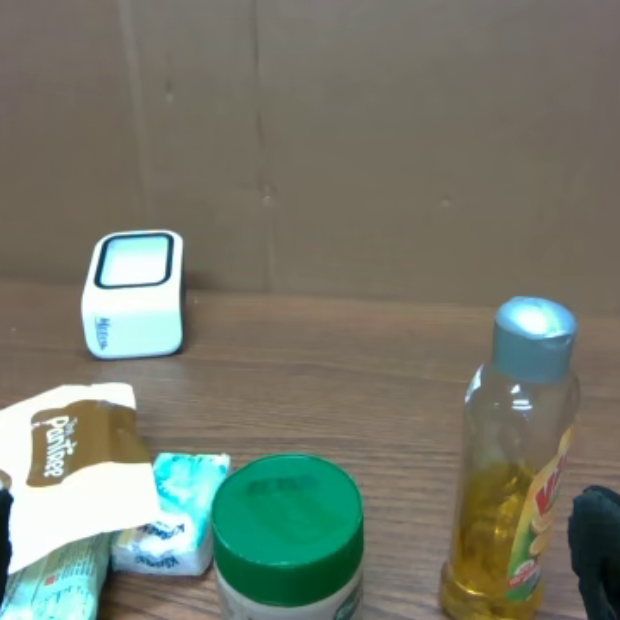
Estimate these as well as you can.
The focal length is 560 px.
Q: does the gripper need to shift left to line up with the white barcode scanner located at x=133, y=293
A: yep
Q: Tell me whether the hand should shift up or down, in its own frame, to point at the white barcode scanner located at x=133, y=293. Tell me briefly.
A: Shift down.
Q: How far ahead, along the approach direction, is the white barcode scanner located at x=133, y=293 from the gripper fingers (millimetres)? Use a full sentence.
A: The approach depth from the fingertips to the white barcode scanner located at x=133, y=293 is about 397 millimetres.
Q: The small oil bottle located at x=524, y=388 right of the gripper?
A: yep
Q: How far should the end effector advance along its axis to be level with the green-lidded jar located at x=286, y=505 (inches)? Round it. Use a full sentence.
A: Measured along the approach axis, the fingertips are short of the green-lidded jar located at x=286, y=505 by 4 inches.
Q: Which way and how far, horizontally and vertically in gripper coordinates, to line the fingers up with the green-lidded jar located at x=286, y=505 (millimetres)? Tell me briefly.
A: Go 8 millimetres left and 101 millimetres down.
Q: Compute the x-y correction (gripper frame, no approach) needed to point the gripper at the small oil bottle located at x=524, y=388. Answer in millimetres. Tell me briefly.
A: Go 87 millimetres right and 50 millimetres down.
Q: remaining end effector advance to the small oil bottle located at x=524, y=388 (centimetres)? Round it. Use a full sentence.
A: Moving straight along its axis, the tool tip reaches the level of the small oil bottle located at x=524, y=388 after 12 centimetres.
